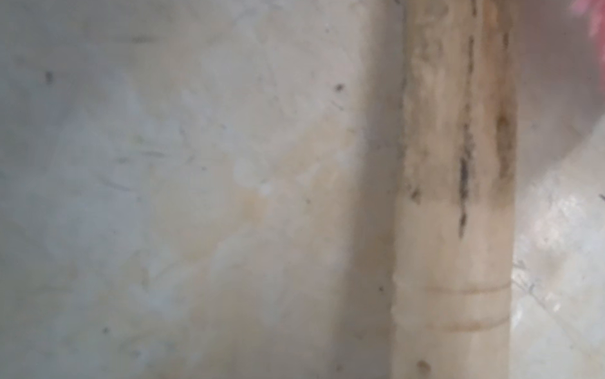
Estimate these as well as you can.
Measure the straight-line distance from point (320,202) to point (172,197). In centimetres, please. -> 3 centimetres
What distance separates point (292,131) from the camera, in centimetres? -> 9 centimetres
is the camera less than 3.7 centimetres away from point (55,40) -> No
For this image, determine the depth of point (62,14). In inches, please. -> 3 inches
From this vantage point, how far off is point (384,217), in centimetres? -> 9 centimetres
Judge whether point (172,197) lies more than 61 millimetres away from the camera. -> Yes
